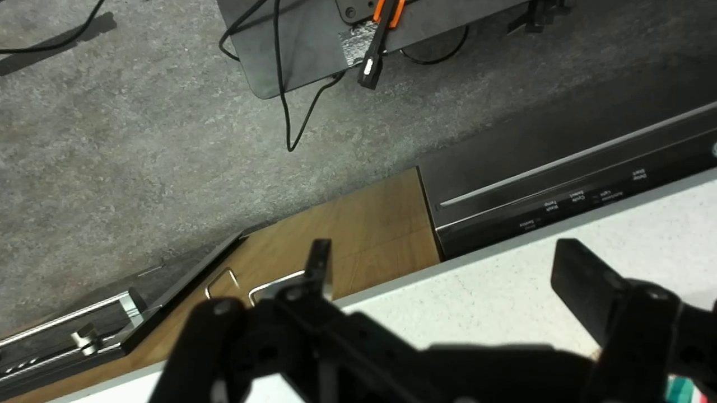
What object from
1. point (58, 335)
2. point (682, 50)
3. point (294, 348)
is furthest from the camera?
point (682, 50)

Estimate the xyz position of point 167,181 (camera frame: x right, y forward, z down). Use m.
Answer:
(-0.661, 1.416, -0.073)

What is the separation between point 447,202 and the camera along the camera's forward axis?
631 mm

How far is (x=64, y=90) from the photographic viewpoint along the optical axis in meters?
1.35

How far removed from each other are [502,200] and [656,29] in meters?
0.98

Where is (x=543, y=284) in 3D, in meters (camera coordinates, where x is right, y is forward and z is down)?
(0.208, 0.466, 0.093)

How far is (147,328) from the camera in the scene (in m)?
0.77

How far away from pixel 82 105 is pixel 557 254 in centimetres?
160.2

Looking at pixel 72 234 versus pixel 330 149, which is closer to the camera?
pixel 330 149

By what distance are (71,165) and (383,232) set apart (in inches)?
50.19

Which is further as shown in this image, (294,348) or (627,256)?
(627,256)

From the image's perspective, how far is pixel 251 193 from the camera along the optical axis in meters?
1.40

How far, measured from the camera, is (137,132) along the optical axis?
137.4cm

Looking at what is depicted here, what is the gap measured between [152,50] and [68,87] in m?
0.33

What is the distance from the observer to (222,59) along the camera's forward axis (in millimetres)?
1277

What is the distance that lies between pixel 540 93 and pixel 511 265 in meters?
0.92

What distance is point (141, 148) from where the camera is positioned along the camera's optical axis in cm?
138.9

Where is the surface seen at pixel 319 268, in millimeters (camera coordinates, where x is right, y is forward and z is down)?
(-13, 132, 21)

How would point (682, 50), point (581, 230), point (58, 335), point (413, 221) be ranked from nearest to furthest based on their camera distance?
point (581, 230) → point (413, 221) → point (58, 335) → point (682, 50)

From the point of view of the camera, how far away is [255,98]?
4.274 feet

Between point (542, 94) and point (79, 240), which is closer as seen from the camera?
point (542, 94)

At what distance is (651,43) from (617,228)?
100.0 cm

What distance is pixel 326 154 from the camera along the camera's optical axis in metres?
1.33
